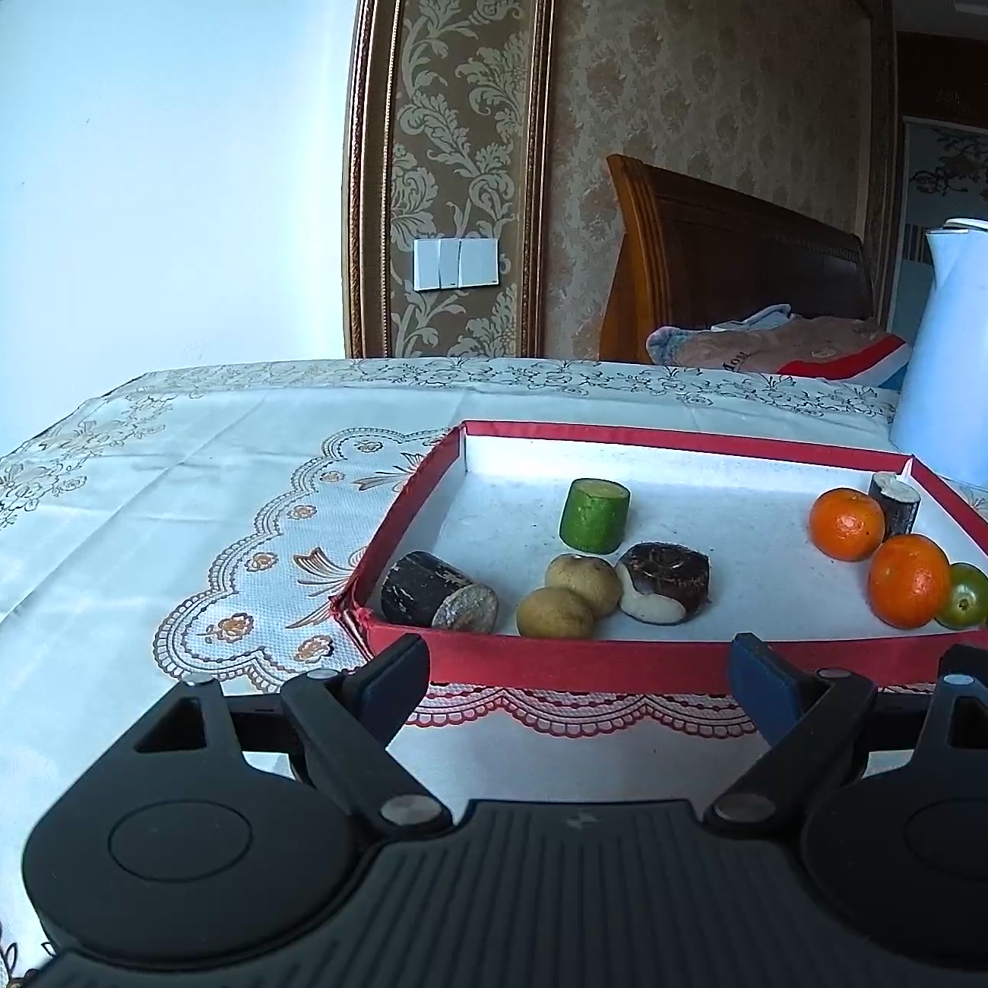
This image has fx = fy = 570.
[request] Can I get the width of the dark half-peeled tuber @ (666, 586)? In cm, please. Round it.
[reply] Close to 4 centimetres.
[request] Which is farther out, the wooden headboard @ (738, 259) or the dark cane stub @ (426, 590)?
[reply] I'd go with the wooden headboard.
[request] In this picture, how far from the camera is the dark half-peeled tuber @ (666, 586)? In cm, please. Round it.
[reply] About 23 centimetres from the camera.
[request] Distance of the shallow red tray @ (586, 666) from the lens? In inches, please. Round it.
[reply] That's 7 inches.
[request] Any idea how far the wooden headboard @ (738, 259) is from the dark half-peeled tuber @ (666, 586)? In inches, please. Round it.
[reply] My estimate is 59 inches.
